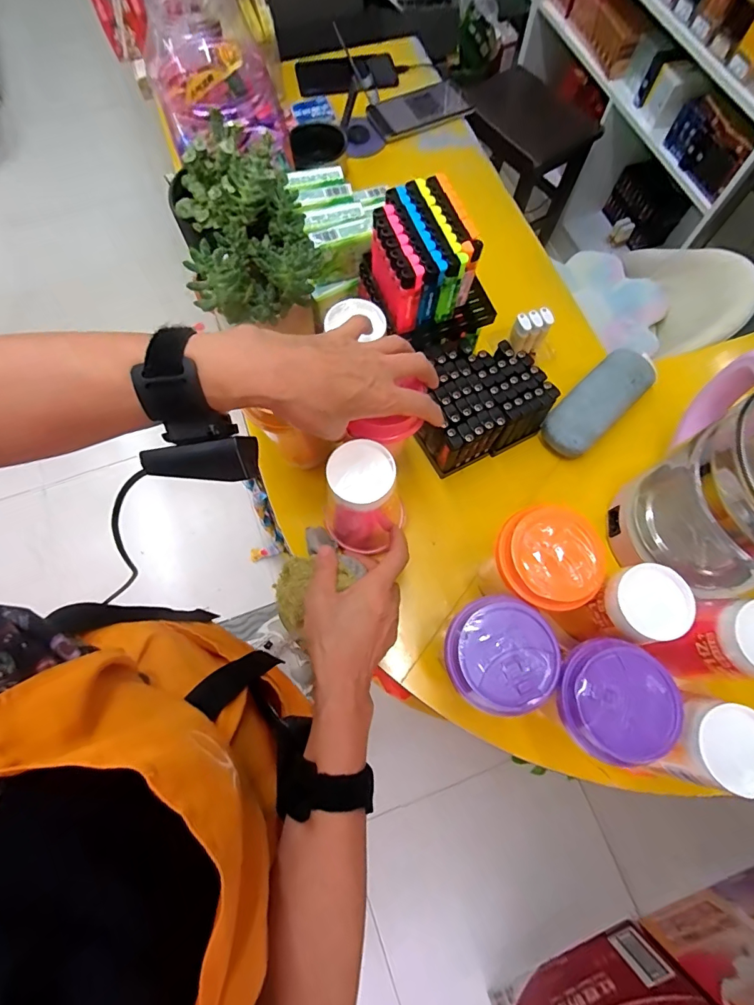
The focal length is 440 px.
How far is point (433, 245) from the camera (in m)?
0.398
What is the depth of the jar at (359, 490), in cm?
40.6
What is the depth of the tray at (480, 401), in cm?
48.3
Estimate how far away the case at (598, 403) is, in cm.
50.6
